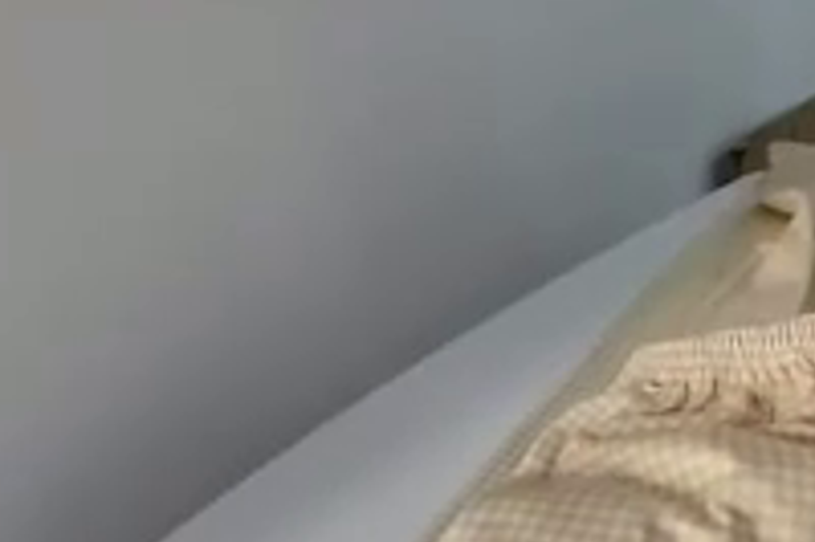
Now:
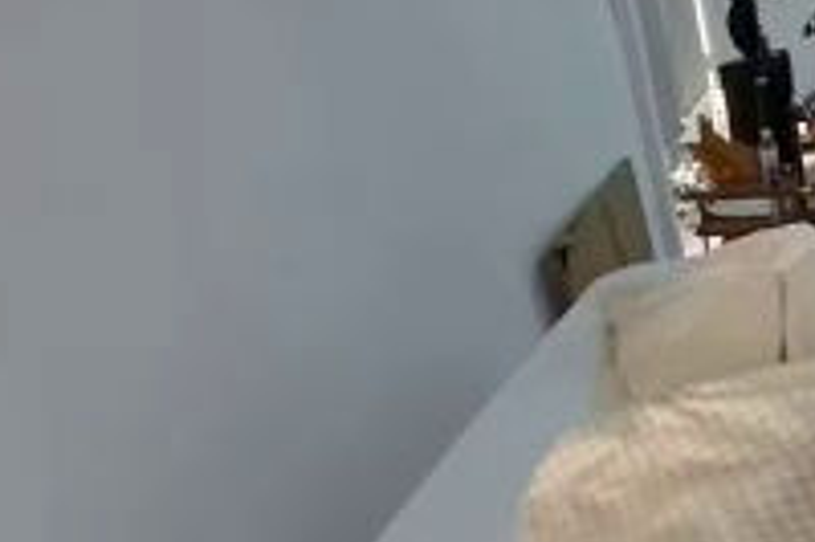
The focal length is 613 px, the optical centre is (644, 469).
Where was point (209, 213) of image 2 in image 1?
[457, 45]
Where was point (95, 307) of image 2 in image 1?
[366, 89]
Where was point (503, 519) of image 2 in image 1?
[610, 298]
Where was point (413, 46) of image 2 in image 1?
out of view
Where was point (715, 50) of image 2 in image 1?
out of view
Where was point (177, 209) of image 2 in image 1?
[434, 37]
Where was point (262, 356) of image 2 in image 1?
[471, 159]
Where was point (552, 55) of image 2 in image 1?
out of view
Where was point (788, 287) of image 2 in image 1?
out of view
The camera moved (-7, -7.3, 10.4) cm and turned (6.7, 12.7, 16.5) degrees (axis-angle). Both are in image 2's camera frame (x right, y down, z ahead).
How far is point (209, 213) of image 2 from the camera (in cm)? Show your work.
Match in image 1: (457, 45)
Lens distortion: too large to triangulate
Estimated depth ≈ 32.4 cm
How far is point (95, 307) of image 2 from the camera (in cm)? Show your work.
Match in image 1: (366, 89)
Lens distortion: too large to triangulate
Estimated depth ≈ 25.5 cm
